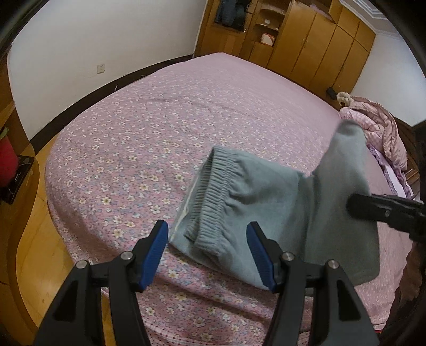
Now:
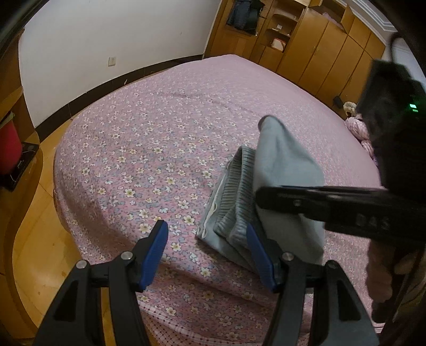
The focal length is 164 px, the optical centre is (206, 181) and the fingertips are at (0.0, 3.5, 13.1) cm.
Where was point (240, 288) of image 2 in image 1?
[209, 290]
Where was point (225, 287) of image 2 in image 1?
[194, 289]
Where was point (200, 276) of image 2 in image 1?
[169, 278]
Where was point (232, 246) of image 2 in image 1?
[201, 250]
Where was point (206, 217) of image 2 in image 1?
[177, 221]
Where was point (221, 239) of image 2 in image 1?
[191, 243]
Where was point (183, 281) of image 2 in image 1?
[157, 282]
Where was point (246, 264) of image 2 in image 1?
[217, 267]
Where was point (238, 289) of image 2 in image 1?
[207, 292]
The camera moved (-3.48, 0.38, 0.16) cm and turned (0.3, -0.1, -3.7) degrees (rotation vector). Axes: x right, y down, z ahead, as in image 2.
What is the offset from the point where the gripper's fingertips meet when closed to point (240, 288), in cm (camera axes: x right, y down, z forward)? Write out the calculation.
Same point in image 1: (209, 290)
Lens distortion: too large to triangulate
Depth ≈ 12.5 cm
Right of the camera ≈ 3.1 cm
Down from the camera ≈ 9.8 cm
Offset = (right, down, depth) − fingertips = (3.1, 9.8, 12.5) − (0.0, 3.5, 13.1) = (3.1, 6.3, -0.6) cm
Between the fingers? no
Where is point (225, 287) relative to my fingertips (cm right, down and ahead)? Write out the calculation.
Same point in image 1: (194, 289)
Lens distortion: too large to triangulate
Depth ≈ 12.4 cm
Right of the camera ≈ 1.8 cm
Down from the camera ≈ 9.5 cm
Offset = (right, down, depth) − fingertips = (1.8, 9.5, 12.4) − (0.0, 3.5, 13.1) = (1.8, 6.0, -0.7) cm
Between the fingers? no
